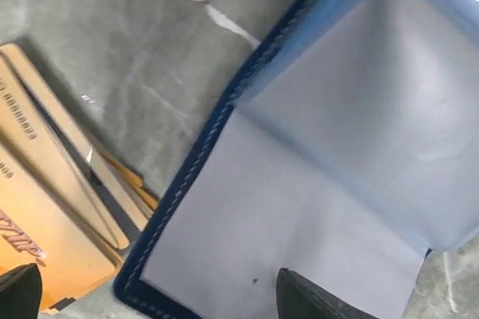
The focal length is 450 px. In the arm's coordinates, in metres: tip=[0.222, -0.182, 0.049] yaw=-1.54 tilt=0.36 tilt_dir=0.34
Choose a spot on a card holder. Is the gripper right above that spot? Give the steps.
Card holder: pixel (415, 107)
Where the gripper would land: (156, 278)
Offset right in the picture ≈ 0.076 m
Offset up in the picture ≈ 0.055 m
Picture right, in the arm's axes = (cos(yaw), sin(yaw)) = (cos(-1.54), sin(-1.54)) = (0.031, -1.000)
Picture up, in the arm's axes = (-sin(yaw), cos(yaw)) = (1.000, 0.031)
Move = offset right × picture right + offset up × picture up = 0.076 × (0.031, -1.000) + 0.055 × (1.000, 0.031) = (0.057, -0.074) m
Goal = tip + move = (0.222, -0.182) + (0.057, -0.074) = (0.279, -0.256) m
Distance to move = √(0.057² + (-0.074)²) = 0.093 m
Lined up (within 0.02 m)? 0.093 ≥ 0.02, so no
